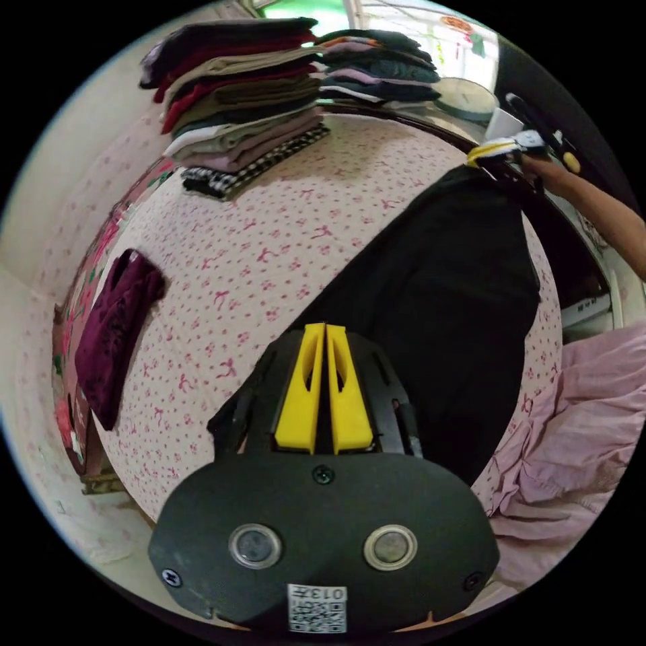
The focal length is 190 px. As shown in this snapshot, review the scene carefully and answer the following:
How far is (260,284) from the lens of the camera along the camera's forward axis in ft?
1.046

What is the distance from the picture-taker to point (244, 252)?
13.56 inches

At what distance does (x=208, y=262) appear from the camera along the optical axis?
1.160ft

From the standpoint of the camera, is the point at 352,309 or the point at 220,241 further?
the point at 220,241

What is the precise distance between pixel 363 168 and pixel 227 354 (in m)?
0.528

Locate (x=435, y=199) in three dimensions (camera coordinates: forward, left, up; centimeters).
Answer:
(31.1, -23.4, 27.5)

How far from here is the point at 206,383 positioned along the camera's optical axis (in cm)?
28.5

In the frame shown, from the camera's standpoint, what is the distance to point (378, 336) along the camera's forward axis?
0.846 feet

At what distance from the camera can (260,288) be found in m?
0.317

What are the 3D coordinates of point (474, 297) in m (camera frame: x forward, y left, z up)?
(0.252, -0.244, 0.050)

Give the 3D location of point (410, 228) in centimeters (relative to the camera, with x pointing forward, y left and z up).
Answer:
(29.8, -15.3, 18.1)

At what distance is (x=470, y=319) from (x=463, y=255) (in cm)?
12.4

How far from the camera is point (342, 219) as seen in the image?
335 mm

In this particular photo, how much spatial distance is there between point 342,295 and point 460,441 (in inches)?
11.15

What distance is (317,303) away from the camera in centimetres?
28.1

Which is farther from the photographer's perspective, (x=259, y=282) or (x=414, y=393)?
(x=259, y=282)

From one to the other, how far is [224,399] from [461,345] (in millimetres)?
383

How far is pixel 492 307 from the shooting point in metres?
0.241

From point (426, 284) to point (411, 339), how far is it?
0.307ft

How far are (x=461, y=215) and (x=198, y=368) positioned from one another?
604 millimetres
